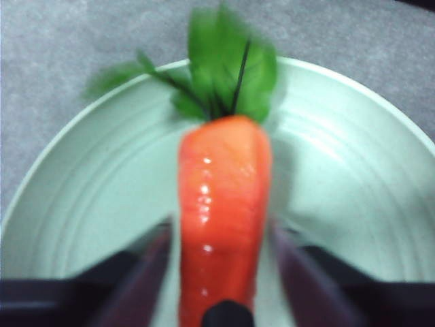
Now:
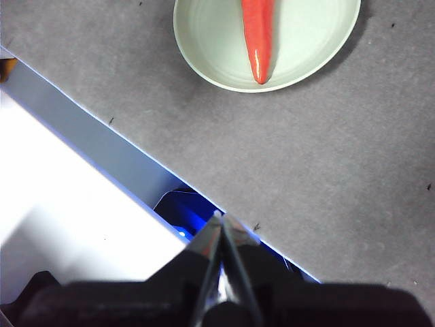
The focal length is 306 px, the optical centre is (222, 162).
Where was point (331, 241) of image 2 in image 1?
out of view
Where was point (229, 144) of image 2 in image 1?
out of view
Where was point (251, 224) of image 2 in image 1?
out of view
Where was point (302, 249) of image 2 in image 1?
out of view
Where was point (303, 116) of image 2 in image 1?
out of view
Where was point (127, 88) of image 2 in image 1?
out of view
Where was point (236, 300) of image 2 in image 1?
on the gripper
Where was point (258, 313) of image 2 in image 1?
on the gripper
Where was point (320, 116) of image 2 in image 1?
out of view
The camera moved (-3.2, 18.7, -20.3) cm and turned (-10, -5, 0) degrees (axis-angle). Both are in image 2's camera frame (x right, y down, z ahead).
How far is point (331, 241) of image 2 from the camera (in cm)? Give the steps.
In image 1: out of view, so can't triangulate
Depth ~ 29.2 cm
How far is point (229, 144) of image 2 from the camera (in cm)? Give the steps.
In image 1: out of view, so can't triangulate
Depth ~ 33.5 cm
